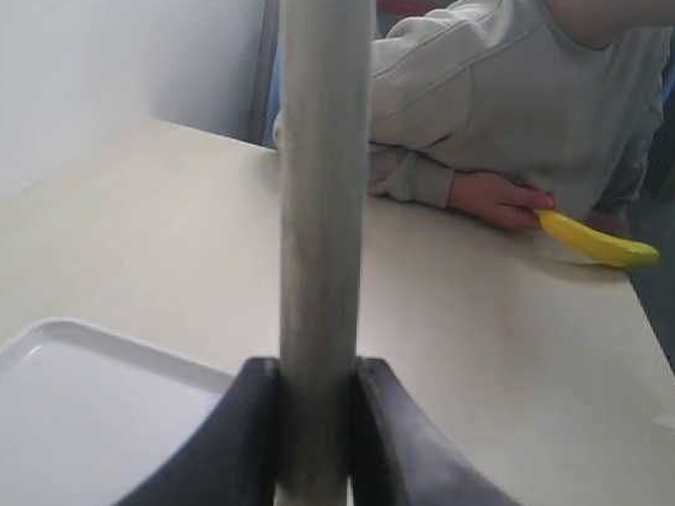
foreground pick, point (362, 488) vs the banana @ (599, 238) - point (362, 488)
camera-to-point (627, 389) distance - 56 centimeters
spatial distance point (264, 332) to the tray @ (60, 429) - 18 centimeters
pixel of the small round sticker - not in view
